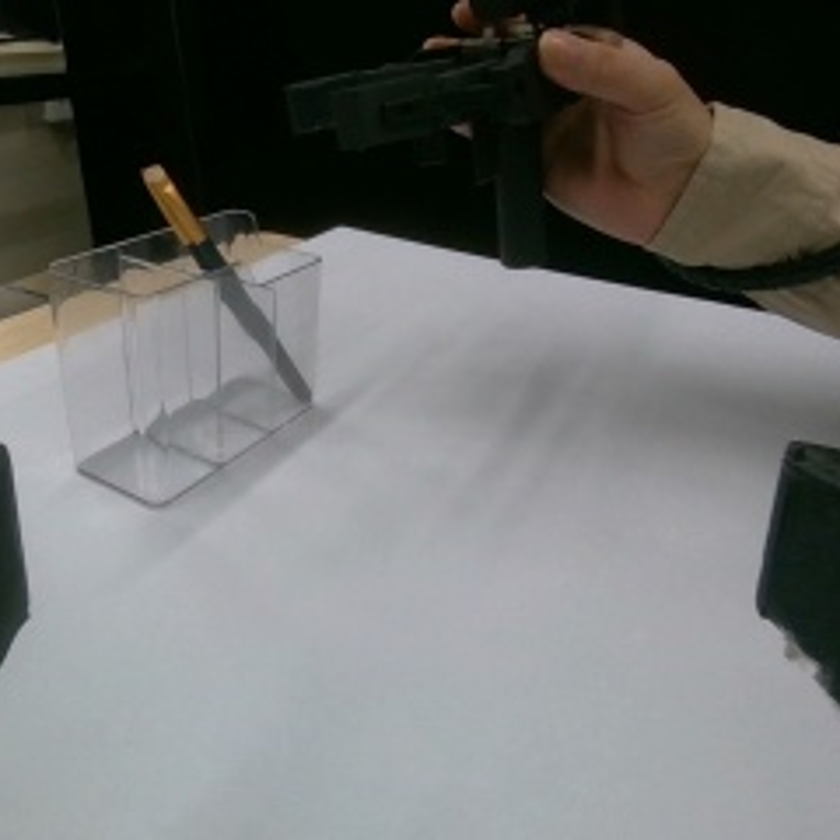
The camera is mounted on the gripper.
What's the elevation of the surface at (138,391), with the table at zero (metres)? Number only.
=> 0.057
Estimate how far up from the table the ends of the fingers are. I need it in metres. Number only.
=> 0.142
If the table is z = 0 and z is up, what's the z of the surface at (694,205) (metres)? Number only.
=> 0.125
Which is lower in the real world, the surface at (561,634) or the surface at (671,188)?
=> surface at (561,634)
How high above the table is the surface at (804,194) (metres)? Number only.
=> 0.133
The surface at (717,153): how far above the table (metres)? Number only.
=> 0.148
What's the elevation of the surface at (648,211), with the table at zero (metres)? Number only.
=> 0.120
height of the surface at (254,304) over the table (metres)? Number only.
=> 0.078
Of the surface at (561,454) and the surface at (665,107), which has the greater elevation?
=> surface at (665,107)
